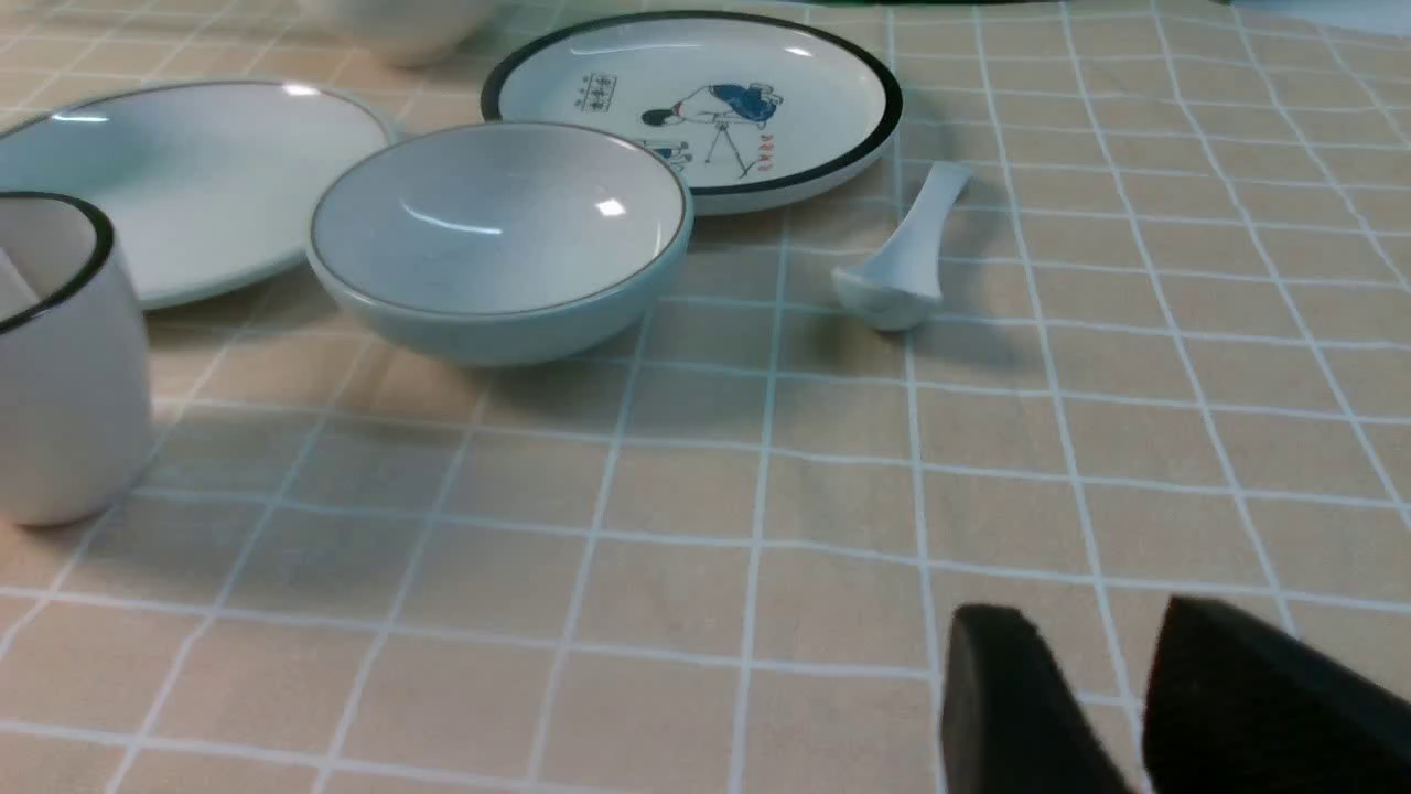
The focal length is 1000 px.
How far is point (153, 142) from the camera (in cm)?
44.5
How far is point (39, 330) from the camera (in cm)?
24.2
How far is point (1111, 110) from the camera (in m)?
0.502
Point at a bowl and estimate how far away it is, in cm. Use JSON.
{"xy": [496, 236], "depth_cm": 39.1}
